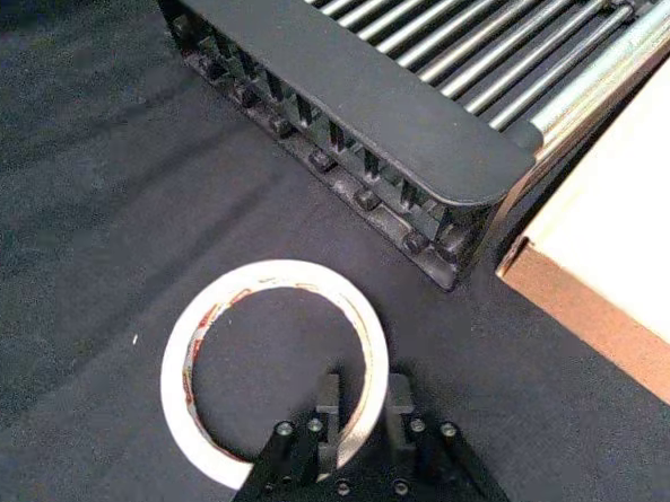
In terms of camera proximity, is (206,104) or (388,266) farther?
(206,104)

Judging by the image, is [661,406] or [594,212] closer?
[661,406]

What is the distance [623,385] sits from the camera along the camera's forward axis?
0.581 feet

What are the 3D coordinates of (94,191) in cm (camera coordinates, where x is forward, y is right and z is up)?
(24.0, -12.9, 3.2)

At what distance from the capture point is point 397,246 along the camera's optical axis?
209 mm

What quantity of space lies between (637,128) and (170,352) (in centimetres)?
26.0

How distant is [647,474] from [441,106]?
0.157m

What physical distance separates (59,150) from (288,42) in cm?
17.5

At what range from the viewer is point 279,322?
0.200 m

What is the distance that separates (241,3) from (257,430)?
0.165 metres

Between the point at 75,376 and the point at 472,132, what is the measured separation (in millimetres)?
189

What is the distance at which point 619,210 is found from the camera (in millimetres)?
212

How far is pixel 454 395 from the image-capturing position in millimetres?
180

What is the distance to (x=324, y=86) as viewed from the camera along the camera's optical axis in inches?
5.61

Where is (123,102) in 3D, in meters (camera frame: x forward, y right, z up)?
(0.270, -0.127, 0.090)

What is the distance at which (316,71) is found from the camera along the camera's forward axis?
0.146 m

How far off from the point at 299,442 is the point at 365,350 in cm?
5.1

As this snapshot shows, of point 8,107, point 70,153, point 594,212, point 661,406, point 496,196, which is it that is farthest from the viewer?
point 8,107

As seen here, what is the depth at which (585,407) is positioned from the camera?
174 mm

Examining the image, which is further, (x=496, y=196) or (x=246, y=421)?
(x=246, y=421)

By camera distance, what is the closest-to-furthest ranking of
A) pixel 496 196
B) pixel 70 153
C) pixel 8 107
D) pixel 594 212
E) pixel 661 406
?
pixel 496 196 → pixel 661 406 → pixel 594 212 → pixel 70 153 → pixel 8 107

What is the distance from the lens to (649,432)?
0.553ft

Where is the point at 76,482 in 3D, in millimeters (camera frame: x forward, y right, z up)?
(175, -102, -91)
